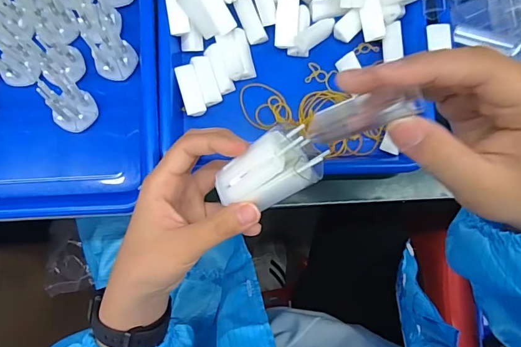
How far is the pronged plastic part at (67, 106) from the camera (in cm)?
33.6
